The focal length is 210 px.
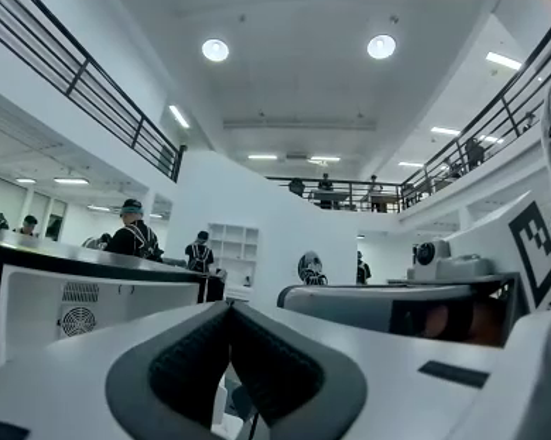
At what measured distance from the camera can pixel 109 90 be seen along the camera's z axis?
2.299 m

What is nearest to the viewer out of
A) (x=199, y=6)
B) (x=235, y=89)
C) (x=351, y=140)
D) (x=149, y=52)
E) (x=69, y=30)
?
(x=69, y=30)

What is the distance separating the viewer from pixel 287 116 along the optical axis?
5217 millimetres

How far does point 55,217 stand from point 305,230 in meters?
6.274

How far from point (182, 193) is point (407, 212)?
203.15 inches

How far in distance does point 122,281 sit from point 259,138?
20.500 ft

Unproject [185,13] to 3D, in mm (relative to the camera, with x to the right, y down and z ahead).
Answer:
(-1407, -3678, 2507)

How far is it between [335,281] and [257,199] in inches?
86.22

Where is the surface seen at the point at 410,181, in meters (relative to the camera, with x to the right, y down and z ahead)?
(3.704, -0.966, 5.487)

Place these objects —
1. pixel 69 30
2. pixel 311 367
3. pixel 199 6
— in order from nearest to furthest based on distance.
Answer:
pixel 311 367 → pixel 69 30 → pixel 199 6

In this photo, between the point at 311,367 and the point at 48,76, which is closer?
the point at 311,367

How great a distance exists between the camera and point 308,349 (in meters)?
0.073

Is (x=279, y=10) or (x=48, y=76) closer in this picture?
(x=48, y=76)

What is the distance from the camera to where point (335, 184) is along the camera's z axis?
234.85 inches

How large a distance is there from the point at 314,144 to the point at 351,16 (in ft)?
12.050

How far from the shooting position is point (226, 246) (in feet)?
13.231

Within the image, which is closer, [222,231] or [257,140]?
[222,231]

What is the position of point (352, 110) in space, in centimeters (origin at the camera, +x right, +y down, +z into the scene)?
(200.6, -264.9, 489.2)

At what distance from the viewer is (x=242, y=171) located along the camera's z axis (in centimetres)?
455.5

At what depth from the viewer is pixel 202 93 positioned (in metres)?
4.426

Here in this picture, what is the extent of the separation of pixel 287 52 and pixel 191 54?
1.982 metres

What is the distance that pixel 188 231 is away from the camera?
4.011 m

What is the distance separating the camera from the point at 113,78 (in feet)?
7.510
